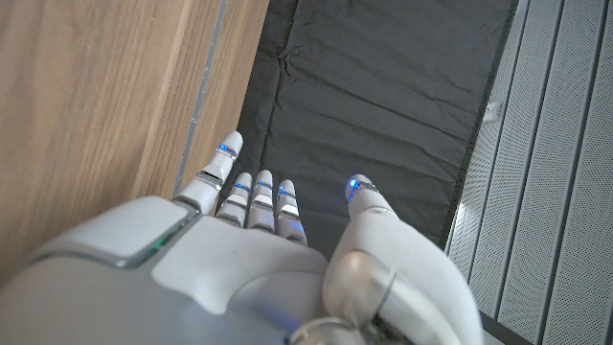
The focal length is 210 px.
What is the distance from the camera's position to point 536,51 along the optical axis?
56.59 inches

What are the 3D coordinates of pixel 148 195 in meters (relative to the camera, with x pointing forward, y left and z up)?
(0.218, 0.158, -0.016)

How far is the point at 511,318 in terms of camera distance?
1.23 metres

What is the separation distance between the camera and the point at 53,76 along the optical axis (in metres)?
0.11

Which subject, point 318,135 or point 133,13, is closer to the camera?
point 133,13

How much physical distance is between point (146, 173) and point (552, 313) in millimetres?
1787

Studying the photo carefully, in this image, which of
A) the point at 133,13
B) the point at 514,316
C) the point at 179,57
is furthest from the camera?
the point at 514,316

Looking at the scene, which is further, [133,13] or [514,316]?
[514,316]

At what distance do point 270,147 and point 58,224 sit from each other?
20.63 inches

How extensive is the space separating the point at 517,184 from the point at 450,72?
107.5 centimetres

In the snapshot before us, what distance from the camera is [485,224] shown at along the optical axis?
148.6 centimetres

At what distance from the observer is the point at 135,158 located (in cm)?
18.3

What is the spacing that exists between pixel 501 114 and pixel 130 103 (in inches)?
84.69

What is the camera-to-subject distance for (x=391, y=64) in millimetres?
736

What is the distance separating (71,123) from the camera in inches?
4.76

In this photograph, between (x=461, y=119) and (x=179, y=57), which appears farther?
(x=461, y=119)

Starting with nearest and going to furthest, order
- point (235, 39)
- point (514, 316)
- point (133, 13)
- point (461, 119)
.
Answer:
point (133, 13)
point (235, 39)
point (461, 119)
point (514, 316)

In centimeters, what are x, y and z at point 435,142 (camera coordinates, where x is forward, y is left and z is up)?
(80.1, -50.2, 12.3)

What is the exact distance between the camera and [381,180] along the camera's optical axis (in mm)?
761

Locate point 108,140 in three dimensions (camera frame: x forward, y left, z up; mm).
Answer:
(150, 137, 24)

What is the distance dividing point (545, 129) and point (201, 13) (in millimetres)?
1897

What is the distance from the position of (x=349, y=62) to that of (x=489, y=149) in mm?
1534

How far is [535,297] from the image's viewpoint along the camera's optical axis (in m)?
1.15
